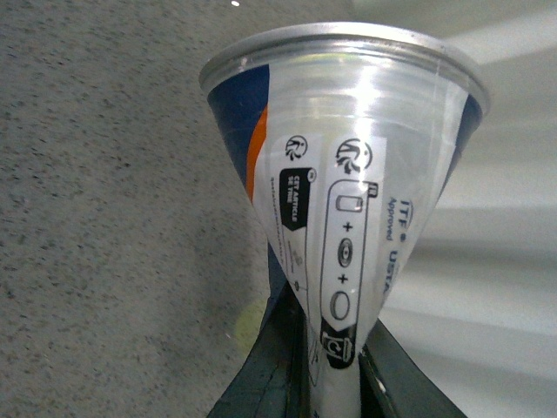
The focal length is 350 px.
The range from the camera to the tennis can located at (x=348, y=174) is 6.1 centimetres.
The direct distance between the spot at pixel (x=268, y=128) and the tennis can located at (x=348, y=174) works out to 1.8 centimetres.
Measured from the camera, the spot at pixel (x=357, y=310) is 6.2 centimetres away.
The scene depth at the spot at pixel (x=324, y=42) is 6.2 centimetres.
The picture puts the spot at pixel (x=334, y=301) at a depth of 6.2 centimetres.
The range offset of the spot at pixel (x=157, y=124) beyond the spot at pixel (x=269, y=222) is 15.8 centimetres.
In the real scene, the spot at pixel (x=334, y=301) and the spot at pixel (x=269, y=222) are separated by 2.0 centimetres, point to point.
